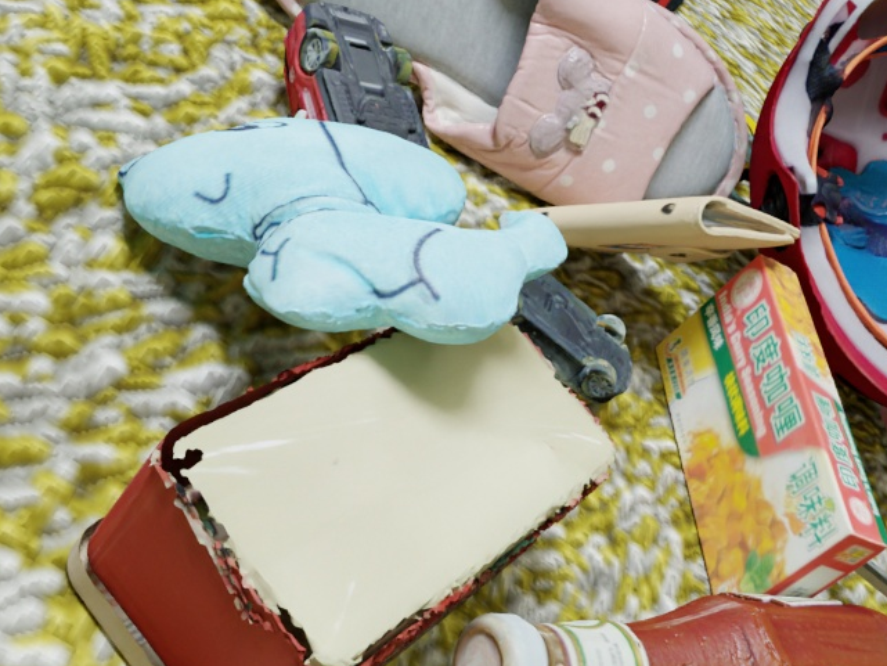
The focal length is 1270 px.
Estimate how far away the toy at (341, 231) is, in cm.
44.1
